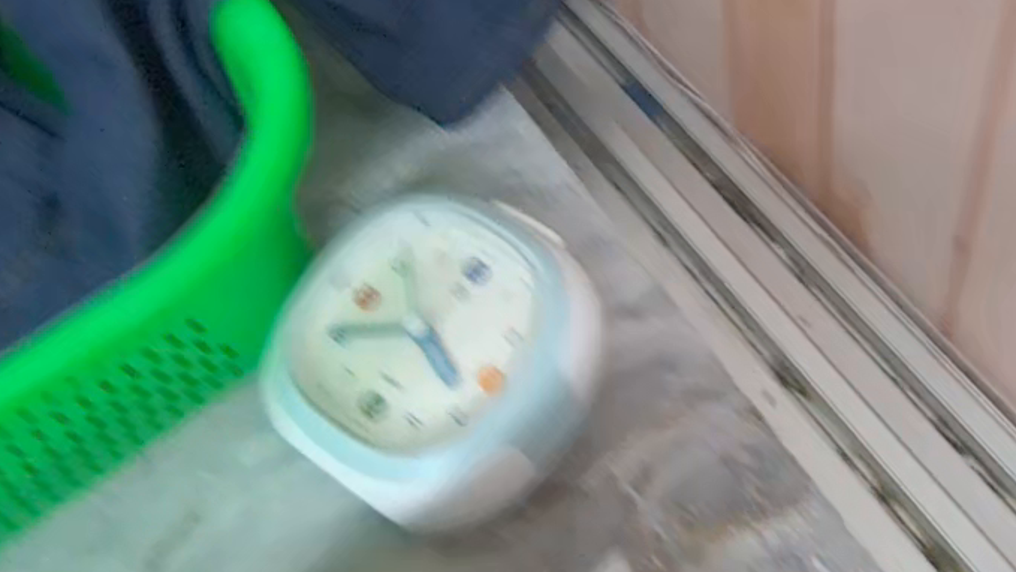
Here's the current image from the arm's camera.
Looking through the camera, the small clock is about 313 mm away.
The span of the small clock from edge to edge is 103 mm.
